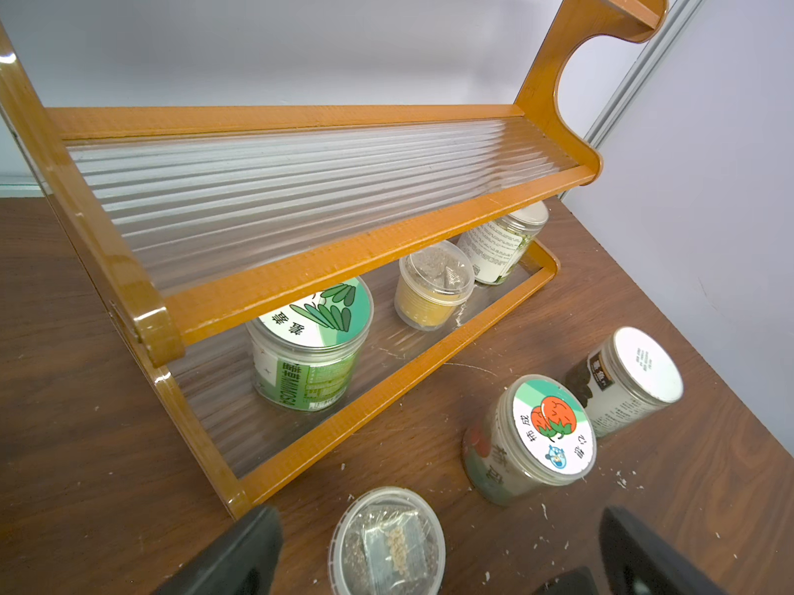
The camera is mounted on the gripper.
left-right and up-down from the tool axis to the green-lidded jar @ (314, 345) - left by 77 mm, down by 24 mm
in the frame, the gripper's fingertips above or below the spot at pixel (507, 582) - above
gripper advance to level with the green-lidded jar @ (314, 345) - 120 mm
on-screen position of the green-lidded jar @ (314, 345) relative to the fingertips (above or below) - above
